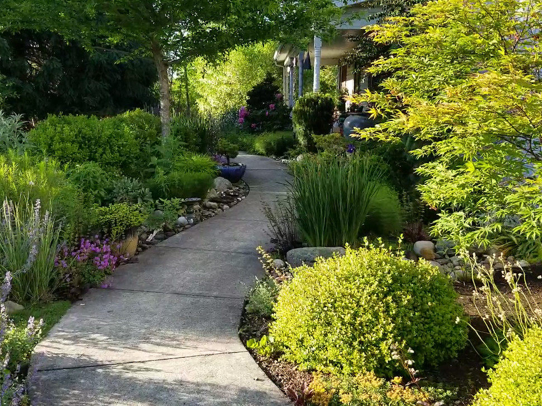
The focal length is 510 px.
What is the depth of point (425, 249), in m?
5.730
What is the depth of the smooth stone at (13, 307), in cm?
436.3
